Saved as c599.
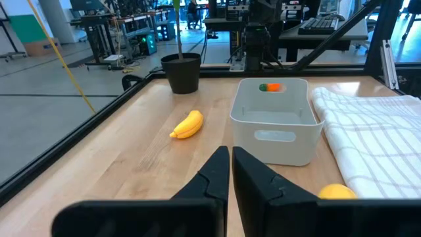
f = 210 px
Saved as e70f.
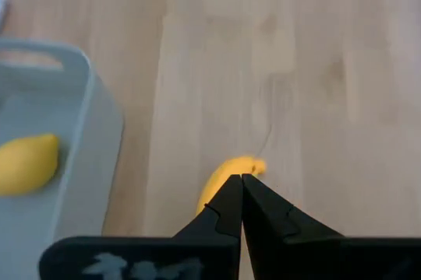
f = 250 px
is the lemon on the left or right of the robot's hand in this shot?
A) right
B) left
B) left
